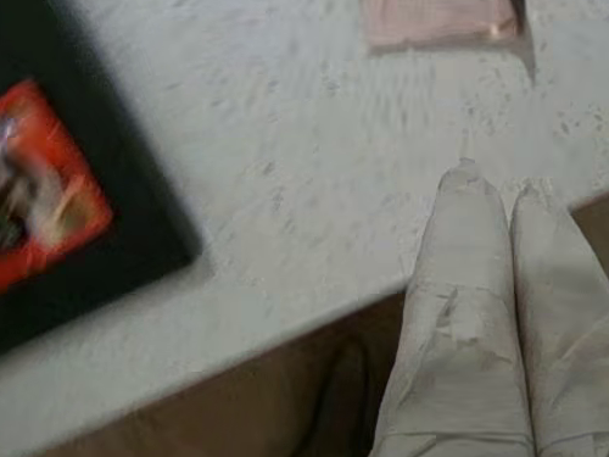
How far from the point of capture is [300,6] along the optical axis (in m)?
0.292

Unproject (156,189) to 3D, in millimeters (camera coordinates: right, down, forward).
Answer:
(-56, -15, 323)

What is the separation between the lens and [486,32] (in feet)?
0.893

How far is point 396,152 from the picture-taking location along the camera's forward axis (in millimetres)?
292

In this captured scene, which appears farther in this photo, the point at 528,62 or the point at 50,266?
the point at 50,266

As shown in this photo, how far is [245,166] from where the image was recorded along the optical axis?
0.311 m

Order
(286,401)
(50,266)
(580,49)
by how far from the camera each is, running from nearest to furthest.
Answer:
1. (580,49)
2. (50,266)
3. (286,401)

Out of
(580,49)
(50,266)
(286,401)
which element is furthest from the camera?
(286,401)

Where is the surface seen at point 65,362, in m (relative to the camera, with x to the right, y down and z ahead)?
(-0.100, 0.058, 0.355)

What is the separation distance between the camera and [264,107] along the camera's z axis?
30.4cm

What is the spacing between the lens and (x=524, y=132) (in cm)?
27.6

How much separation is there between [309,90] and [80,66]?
3.51 inches

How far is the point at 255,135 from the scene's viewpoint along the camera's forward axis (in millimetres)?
307

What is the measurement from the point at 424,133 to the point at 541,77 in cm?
4.7

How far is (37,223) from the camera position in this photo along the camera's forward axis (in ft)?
1.110

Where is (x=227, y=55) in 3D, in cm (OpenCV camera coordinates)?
(-2.7, -6.4, 30.4)

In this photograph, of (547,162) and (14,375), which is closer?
(547,162)

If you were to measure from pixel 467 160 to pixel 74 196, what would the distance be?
0.514 ft

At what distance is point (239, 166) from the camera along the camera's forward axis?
12.28 inches

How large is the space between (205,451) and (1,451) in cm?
93.2

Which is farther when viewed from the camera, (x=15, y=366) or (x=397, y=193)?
(x=15, y=366)

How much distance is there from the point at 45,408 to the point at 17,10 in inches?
6.55

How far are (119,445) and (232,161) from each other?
3.610 feet
